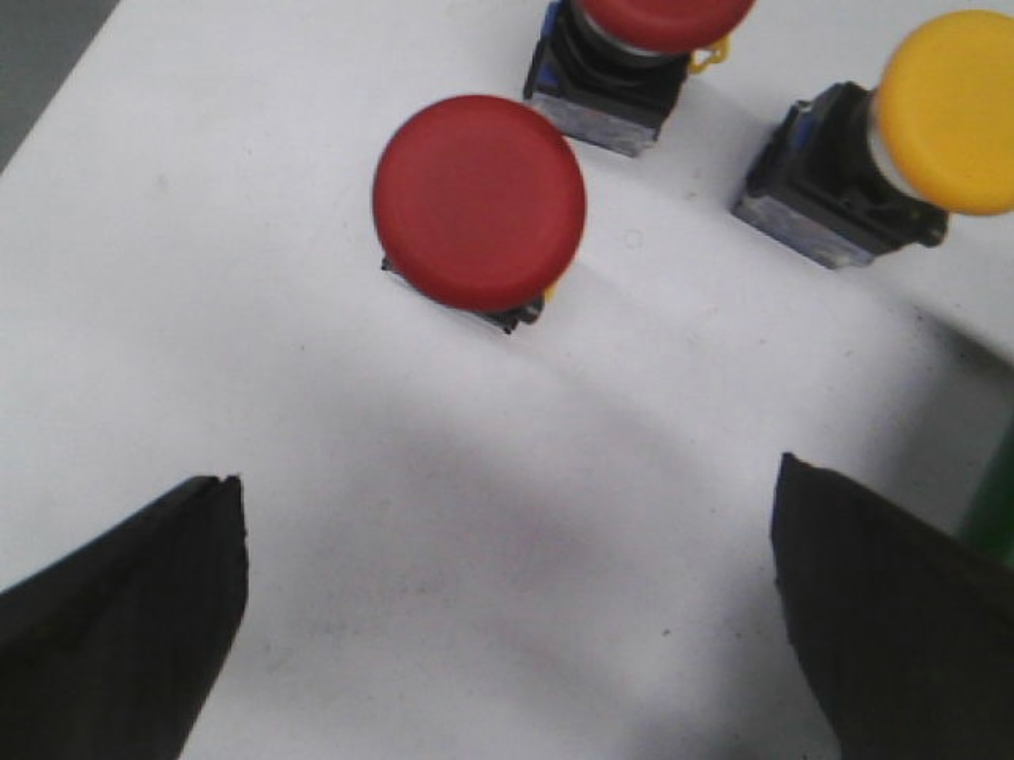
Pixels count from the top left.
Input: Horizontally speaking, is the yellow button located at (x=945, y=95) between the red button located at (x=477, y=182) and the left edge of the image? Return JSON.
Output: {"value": "no"}
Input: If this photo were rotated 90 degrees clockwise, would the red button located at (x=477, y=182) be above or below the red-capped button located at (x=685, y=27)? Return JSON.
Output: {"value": "above"}
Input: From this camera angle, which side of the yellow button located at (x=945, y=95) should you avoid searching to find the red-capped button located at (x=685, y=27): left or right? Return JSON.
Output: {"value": "right"}
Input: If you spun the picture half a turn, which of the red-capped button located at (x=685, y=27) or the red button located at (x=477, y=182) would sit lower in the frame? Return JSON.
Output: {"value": "the red-capped button"}
